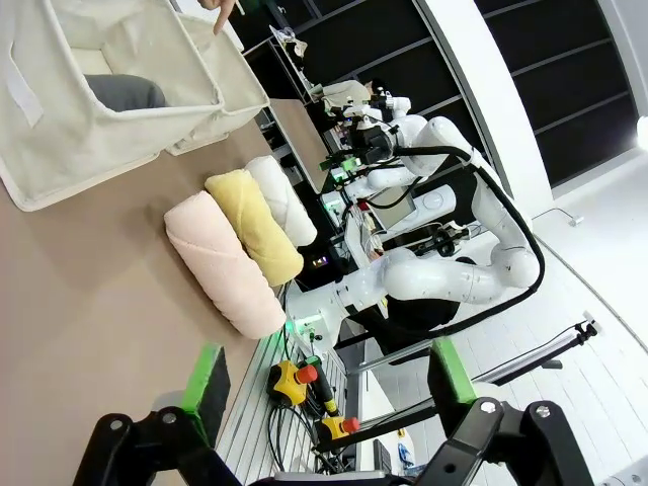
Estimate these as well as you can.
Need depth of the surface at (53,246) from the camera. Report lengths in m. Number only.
0.3

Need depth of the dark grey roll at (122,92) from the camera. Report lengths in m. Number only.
0.3

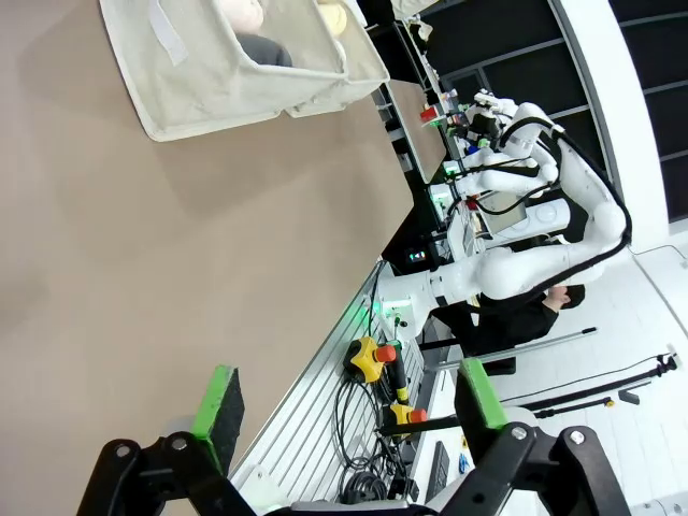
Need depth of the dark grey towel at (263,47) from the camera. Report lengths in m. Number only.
0.4

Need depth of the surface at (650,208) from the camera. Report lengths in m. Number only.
3.5

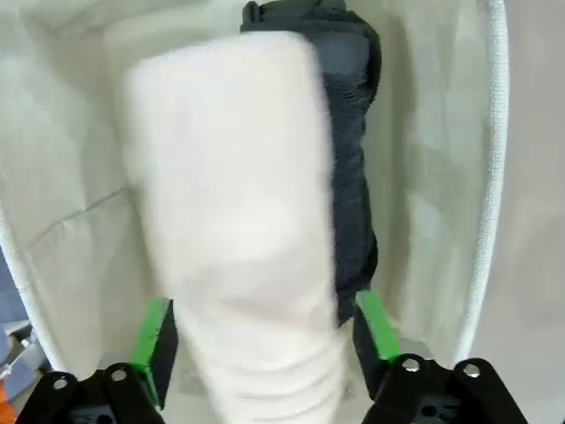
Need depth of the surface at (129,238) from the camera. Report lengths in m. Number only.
0.3

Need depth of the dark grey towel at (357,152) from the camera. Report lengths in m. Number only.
0.2

